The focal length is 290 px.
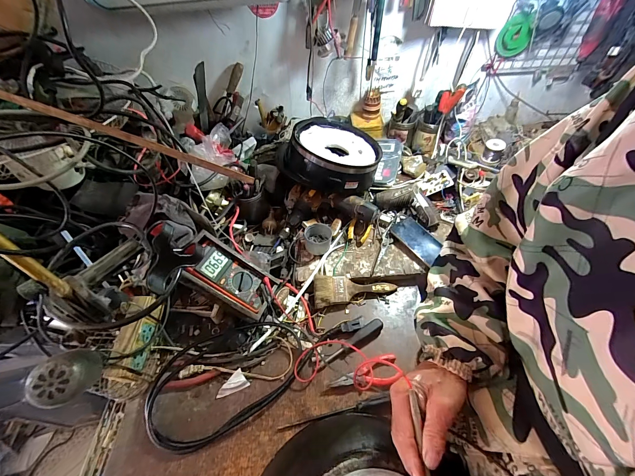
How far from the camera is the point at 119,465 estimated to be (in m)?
0.475

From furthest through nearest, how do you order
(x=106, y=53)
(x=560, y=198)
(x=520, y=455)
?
(x=106, y=53)
(x=520, y=455)
(x=560, y=198)

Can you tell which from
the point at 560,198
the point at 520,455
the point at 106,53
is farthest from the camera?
the point at 106,53

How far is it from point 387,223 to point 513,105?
27.78 inches

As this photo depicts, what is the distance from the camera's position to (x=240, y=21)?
0.759m

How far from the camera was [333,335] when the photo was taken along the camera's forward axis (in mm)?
605

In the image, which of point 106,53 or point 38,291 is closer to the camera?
point 38,291

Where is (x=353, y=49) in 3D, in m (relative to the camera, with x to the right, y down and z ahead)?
(0.101, -0.525, 0.803)

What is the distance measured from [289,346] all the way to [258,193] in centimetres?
38.0

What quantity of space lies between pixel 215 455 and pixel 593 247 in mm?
587

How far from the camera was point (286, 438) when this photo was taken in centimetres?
49.7

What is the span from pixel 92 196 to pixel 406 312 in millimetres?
773

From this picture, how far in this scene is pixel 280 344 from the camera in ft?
1.952

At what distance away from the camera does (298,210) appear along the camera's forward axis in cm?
74.6

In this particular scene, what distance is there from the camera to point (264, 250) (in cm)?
74.3

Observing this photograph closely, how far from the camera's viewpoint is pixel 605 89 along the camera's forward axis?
0.861 meters

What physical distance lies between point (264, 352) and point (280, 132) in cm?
63.5

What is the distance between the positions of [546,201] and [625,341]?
4.52 inches

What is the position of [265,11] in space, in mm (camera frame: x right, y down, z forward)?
(-138, -602, 765)

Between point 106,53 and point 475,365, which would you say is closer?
point 475,365

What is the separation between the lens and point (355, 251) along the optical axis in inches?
28.27

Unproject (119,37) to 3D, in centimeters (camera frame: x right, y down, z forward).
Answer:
(-51.0, -51.7, 74.1)

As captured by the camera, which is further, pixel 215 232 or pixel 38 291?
pixel 215 232
